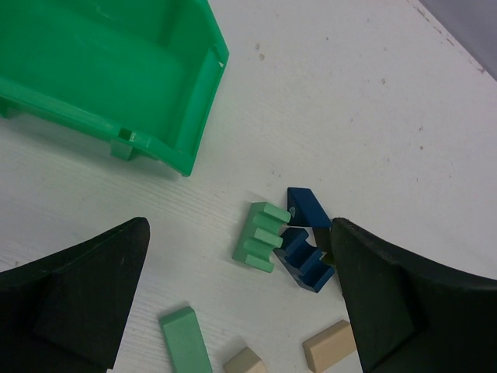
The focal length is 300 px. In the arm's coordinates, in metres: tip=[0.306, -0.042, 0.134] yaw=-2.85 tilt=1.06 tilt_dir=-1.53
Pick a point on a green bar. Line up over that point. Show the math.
Green bar: pixel (187, 341)
Going straight down, the gripper lands at: (179, 239)
Offset right in the image ≈ 0.008 m
Offset up in the image ≈ -0.086 m
Image right, in the arm's axes = (cos(yaw), sin(yaw)) = (cos(-2.85), sin(-2.85)) = (-0.958, -0.287)
Image up, in the arm's axes = (-sin(yaw), cos(yaw)) = (0.287, -0.958)
Move = offset right × image right + offset up × image up = 0.008 × (-0.958, -0.287) + (-0.086) × (0.287, -0.958) = (-0.032, 0.080) m
Goal = tip + move = (0.306, -0.042) + (-0.032, 0.080) = (0.274, 0.038) m
Length of the move = √((-0.032)² + 0.080²) = 0.086 m
Lined up to begin with (within 0.02 m)? 0.086 ≥ 0.02, so no
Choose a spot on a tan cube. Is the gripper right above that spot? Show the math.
Tan cube: pixel (247, 361)
Going straight down, the gripper lands at: (179, 239)
Offset right in the image ≈ 0.062 m
Offset up in the image ≈ -0.109 m
Image right, in the arm's axes = (cos(yaw), sin(yaw)) = (cos(-2.85), sin(-2.85)) = (-0.958, -0.287)
Image up, in the arm's axes = (-sin(yaw), cos(yaw)) = (0.287, -0.958)
Move = offset right × image right + offset up × image up = 0.062 × (-0.958, -0.287) + (-0.109) × (0.287, -0.958) = (-0.091, 0.087) m
Goal = tip + move = (0.306, -0.042) + (-0.091, 0.087) = (0.215, 0.045) m
Length of the move = √((-0.091)² + 0.087²) = 0.126 m
Lined up (within 0.02 m)? 0.126 ≥ 0.02, so no
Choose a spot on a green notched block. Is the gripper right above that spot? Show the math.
Green notched block: pixel (263, 237)
Going straight down, the gripper lands at: (179, 239)
Offset right in the image ≈ 0.070 m
Offset up in the image ≈ 0.002 m
Image right, in the arm's axes = (cos(yaw), sin(yaw)) = (cos(-2.85), sin(-2.85)) = (-0.958, -0.287)
Image up, in the arm's axes = (-sin(yaw), cos(yaw)) = (0.287, -0.958)
Move = offset right × image right + offset up × image up = 0.070 × (-0.958, -0.287) + 0.002 × (0.287, -0.958) = (-0.066, -0.022) m
Goal = tip + move = (0.306, -0.042) + (-0.066, -0.022) = (0.240, -0.064) m
Length of the move = √((-0.066)² + (-0.022)²) = 0.070 m
Lined up (within 0.02 m)? 0.070 ≥ 0.02, so no
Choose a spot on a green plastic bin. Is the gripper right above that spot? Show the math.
Green plastic bin: pixel (116, 69)
Going straight down, the gripper lands at: (179, 239)
Offset right in the image ≈ -0.063 m
Offset up in the image ≈ 0.144 m
Image right, in the arm's axes = (cos(yaw), sin(yaw)) = (cos(-2.85), sin(-2.85)) = (-0.958, -0.287)
Image up, in the arm's axes = (-sin(yaw), cos(yaw)) = (0.287, -0.958)
Move = offset right × image right + offset up × image up = -0.063 × (-0.958, -0.287) + 0.144 × (0.287, -0.958) = (0.102, -0.120) m
Goal = tip + move = (0.306, -0.042) + (0.102, -0.120) = (0.408, -0.162) m
Length of the move = √(0.102² + (-0.120)²) = 0.157 m
Lined up (within 0.02 m)? 0.157 ≥ 0.02, so no
